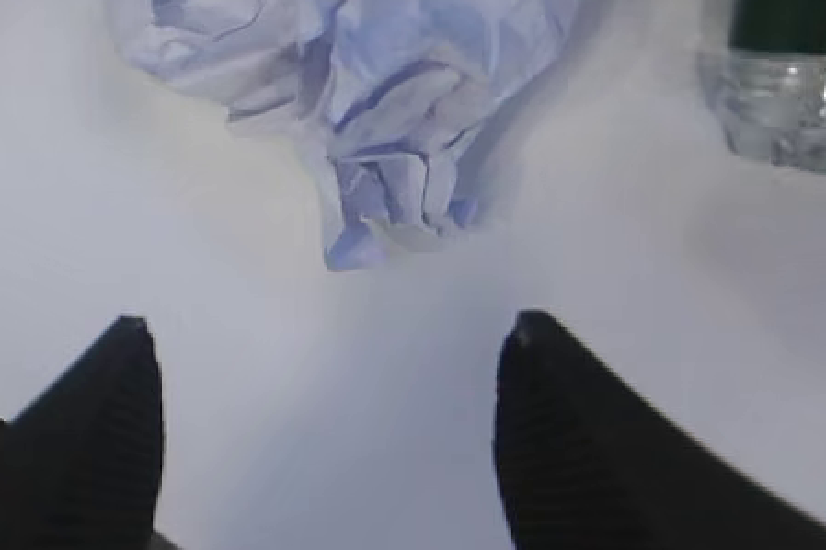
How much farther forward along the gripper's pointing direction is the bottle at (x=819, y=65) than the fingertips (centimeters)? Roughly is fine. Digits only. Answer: 10
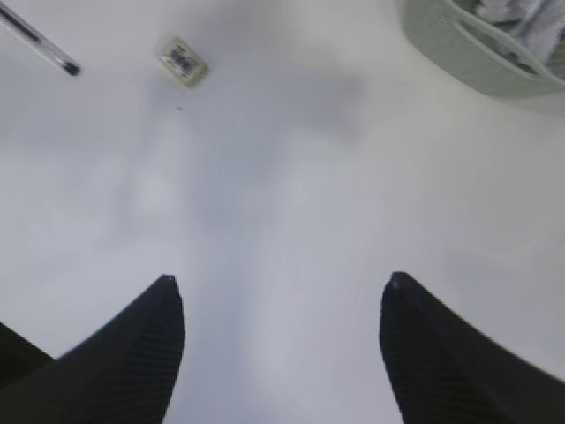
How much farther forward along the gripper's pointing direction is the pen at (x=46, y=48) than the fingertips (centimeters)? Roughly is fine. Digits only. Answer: 26
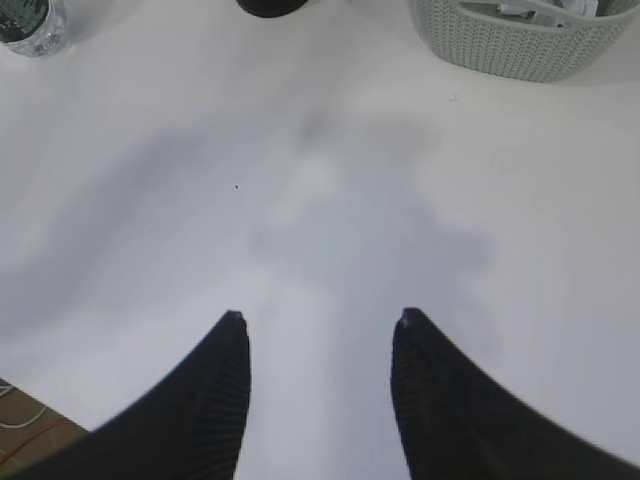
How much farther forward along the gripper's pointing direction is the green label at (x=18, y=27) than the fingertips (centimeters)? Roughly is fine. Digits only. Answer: 37
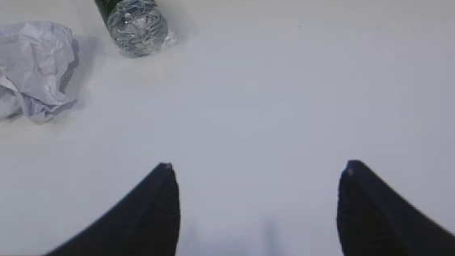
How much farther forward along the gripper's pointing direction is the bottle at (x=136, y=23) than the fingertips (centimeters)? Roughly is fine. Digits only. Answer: 31
